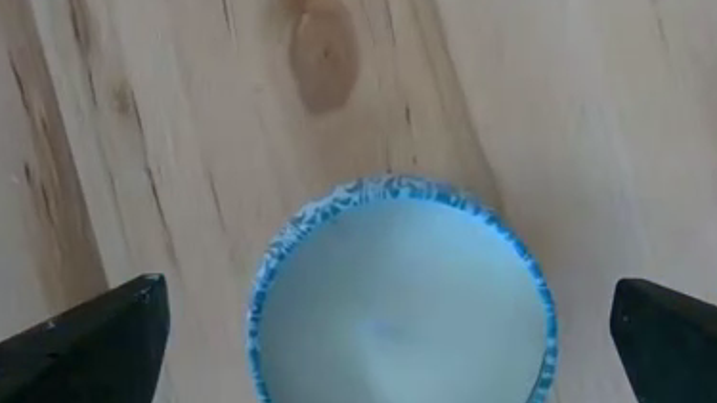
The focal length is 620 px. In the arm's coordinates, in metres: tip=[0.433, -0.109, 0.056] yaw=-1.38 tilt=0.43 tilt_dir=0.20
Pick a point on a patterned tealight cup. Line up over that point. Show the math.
Patterned tealight cup: at (402, 327)
Going straight down, the gripper lands at: (387, 310)
Error right in the image ≈ 0.003 m
Error up in the image ≈ -0.004 m
Image right, in the arm's axes = (cos(yaw), sin(yaw)) = (cos(-1.38), sin(-1.38)) = (0.190, -0.982)
Image up, in the arm's axes = (-sin(yaw), cos(yaw)) = (0.982, 0.190)
Move = error right * image right + error up * image up = 0.003 * (0.190, -0.982) + (-0.004) * (0.982, 0.190) = (-0.003, -0.004) m
New position = tip + move = (0.433, -0.109) + (-0.003, -0.004) = (0.430, -0.113) m
Distance to move = sqrt((-0.003)^2 + (-0.004)^2) = 0.005 m
Already lined up (within 0.02 m)? 0.005 < 0.02, so yes
